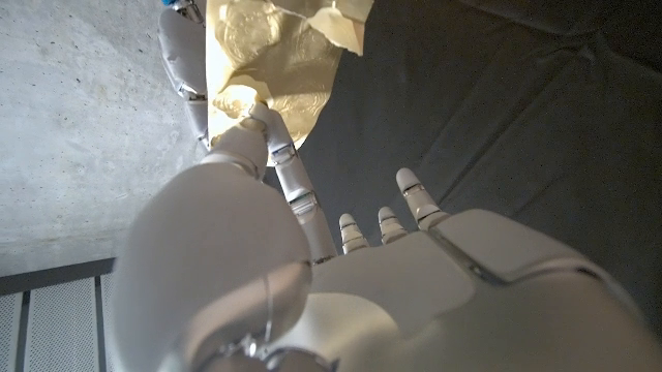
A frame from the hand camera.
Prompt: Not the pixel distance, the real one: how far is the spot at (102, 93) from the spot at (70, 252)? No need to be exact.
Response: 28 in

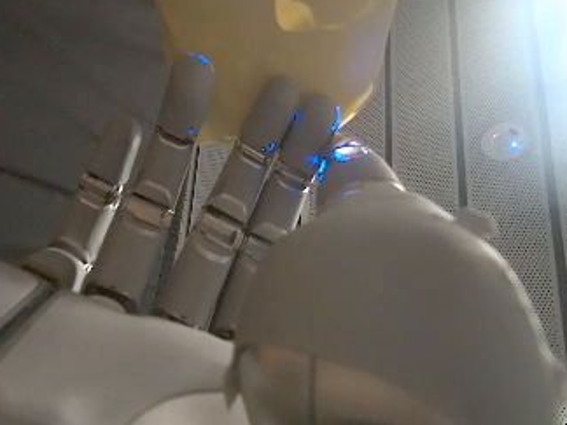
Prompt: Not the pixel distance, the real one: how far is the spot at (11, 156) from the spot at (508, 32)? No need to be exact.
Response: 60 in

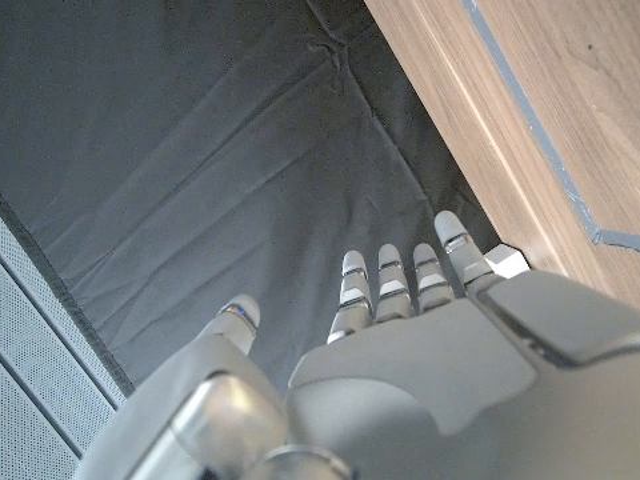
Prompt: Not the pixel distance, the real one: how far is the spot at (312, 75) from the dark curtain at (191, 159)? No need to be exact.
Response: 11 in

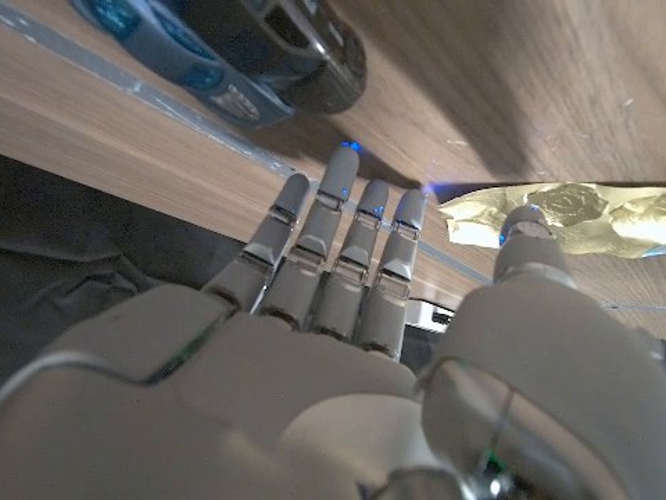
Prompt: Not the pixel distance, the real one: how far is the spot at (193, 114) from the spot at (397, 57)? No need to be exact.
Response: 4 in

